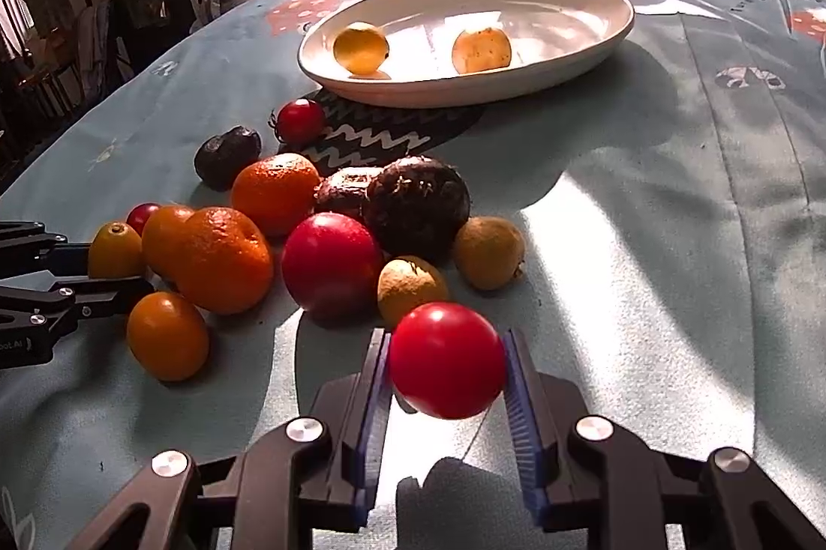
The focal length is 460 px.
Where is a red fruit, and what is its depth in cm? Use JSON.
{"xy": [446, 360], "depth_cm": 10.4}
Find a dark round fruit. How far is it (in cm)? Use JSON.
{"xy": [417, 205], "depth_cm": 17.1}
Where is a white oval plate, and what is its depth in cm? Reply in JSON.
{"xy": [563, 22], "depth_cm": 35.2}
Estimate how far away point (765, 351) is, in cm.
12.6
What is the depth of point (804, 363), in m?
0.116
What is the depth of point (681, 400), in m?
0.122
